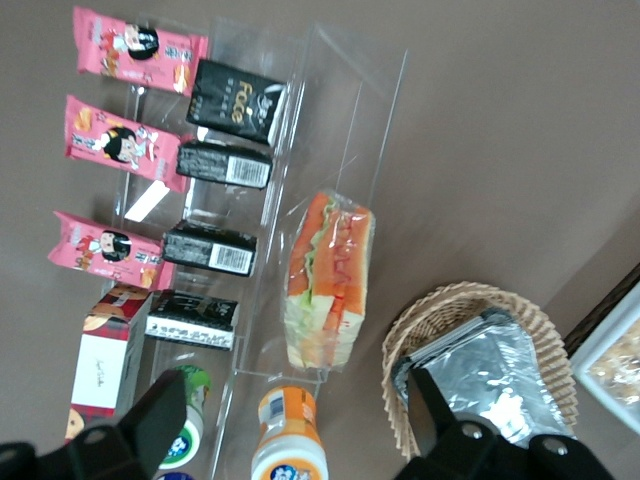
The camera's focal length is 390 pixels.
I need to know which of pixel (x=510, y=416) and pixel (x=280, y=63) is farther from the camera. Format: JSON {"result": "pixel (x=510, y=416)"}
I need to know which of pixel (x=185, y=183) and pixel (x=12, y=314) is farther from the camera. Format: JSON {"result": "pixel (x=12, y=314)"}
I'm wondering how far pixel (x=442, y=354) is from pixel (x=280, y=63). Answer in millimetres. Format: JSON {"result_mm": 369}
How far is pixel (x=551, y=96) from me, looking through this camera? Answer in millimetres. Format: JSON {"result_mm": 459}
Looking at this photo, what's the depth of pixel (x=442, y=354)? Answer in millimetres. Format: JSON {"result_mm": 433}
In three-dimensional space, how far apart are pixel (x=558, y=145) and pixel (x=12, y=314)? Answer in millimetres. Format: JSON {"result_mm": 689}
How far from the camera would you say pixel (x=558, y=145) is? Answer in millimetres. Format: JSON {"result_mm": 474}
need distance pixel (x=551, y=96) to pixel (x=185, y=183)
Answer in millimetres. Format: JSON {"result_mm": 435}
